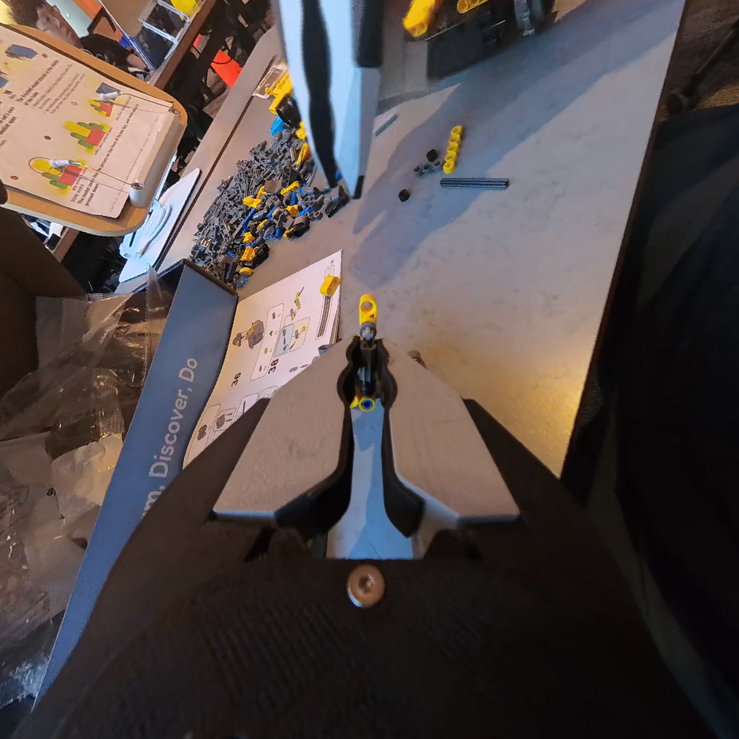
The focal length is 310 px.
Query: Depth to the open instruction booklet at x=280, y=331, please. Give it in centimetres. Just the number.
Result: 24.8
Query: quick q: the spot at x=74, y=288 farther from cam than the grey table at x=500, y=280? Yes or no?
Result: yes
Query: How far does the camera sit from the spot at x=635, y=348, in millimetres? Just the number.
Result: 163
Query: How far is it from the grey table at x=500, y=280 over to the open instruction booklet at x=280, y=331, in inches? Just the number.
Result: 6.5
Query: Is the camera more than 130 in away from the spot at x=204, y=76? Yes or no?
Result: no
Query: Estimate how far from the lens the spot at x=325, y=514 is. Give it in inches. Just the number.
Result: 2.8
